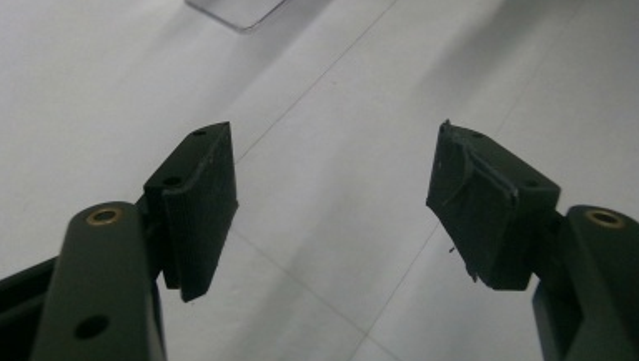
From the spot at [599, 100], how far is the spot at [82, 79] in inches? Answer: 11.1 inches
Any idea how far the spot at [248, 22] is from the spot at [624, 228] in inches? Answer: 8.2 inches
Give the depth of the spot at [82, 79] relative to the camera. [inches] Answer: 8.0 inches
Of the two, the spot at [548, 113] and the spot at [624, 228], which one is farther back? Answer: the spot at [548, 113]
